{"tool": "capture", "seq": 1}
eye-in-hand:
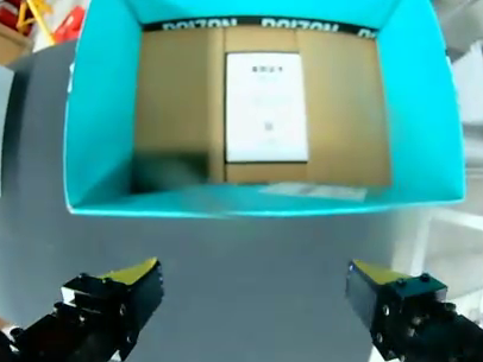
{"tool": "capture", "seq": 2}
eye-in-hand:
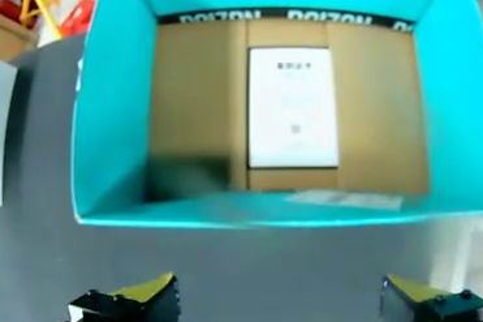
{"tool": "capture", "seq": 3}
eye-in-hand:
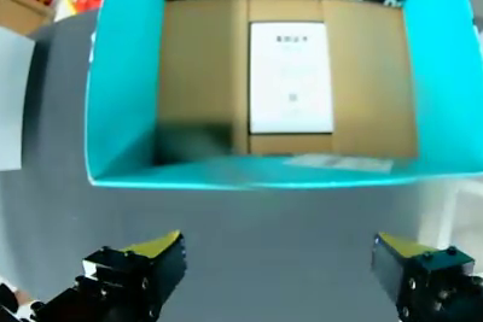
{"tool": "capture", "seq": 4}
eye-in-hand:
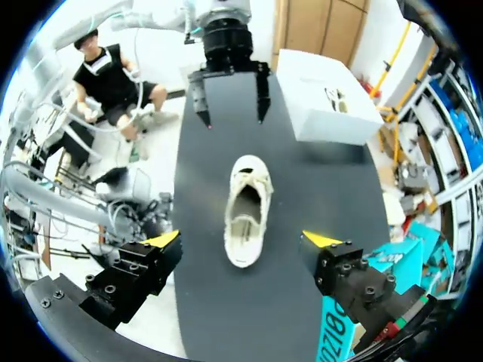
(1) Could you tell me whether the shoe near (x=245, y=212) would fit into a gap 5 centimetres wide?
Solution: no
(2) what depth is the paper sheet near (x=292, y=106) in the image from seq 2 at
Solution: Seen from the camera, the paper sheet near (x=292, y=106) in the image from seq 2 lies at a depth of 34.7 centimetres.
